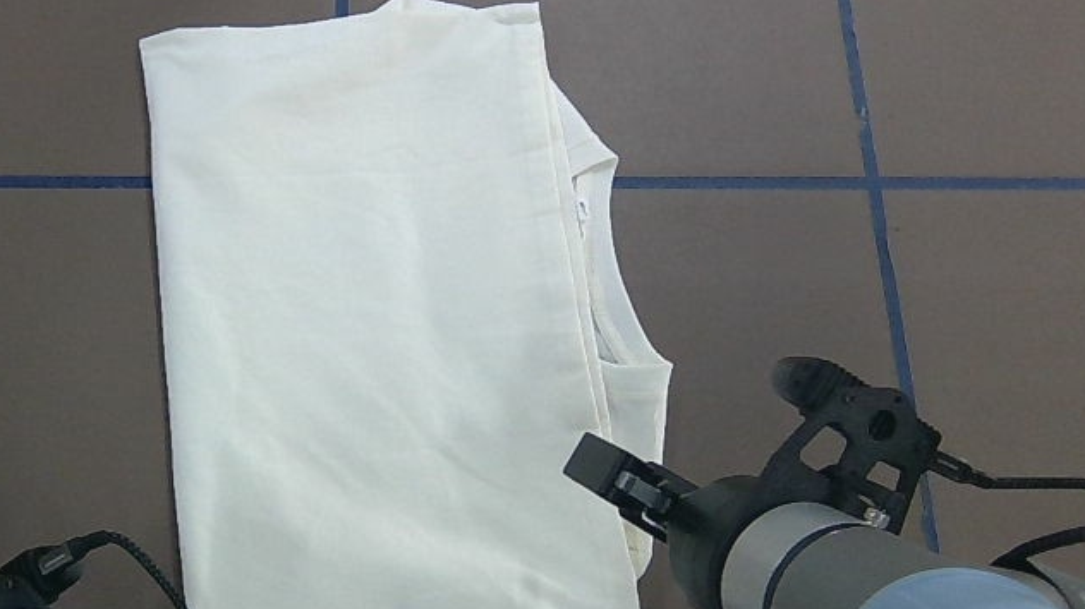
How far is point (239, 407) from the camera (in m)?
0.825
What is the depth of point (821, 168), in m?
0.905
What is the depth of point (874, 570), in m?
0.461
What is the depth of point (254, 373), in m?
0.832
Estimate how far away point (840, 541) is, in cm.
49.2
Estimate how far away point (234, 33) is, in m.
0.912
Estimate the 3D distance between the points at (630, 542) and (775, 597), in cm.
29.0
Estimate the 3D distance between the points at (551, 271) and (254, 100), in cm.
25.4
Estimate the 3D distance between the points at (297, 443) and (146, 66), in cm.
32.3
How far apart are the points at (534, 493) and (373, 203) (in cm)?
24.2
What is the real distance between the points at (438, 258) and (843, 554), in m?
0.441
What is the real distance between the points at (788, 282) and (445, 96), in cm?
29.0
